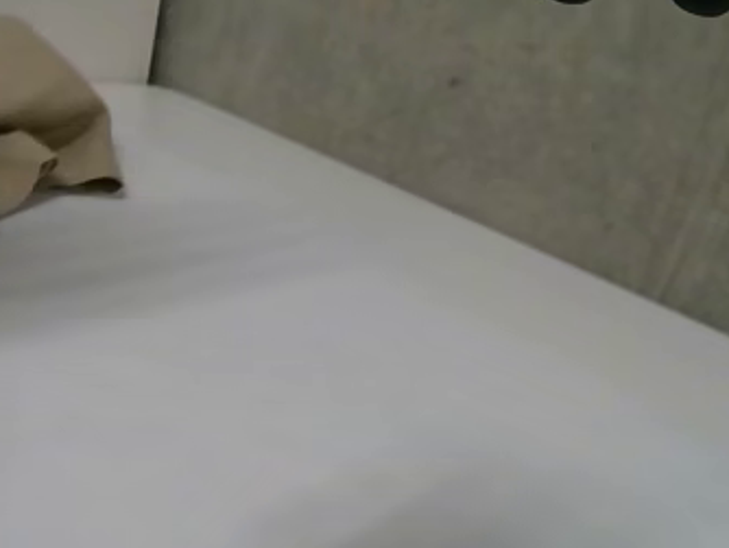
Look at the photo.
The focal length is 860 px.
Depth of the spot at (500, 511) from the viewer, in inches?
approximately 12.9 inches

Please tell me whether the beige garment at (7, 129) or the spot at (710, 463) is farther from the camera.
the beige garment at (7, 129)

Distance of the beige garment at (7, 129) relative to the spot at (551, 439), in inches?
approximately 14.0 inches

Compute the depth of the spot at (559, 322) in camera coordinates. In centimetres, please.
approximately 53.8 centimetres

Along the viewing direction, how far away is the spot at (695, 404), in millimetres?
approximately 470 millimetres

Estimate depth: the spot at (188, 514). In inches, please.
approximately 10.9 inches

